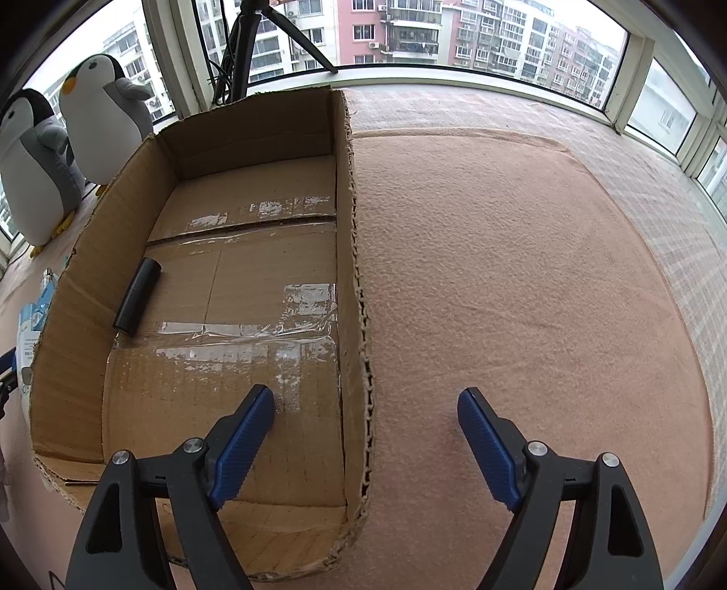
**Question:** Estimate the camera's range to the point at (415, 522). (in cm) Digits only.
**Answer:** 8.6

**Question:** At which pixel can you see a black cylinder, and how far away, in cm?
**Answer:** (137, 296), 12.3 cm

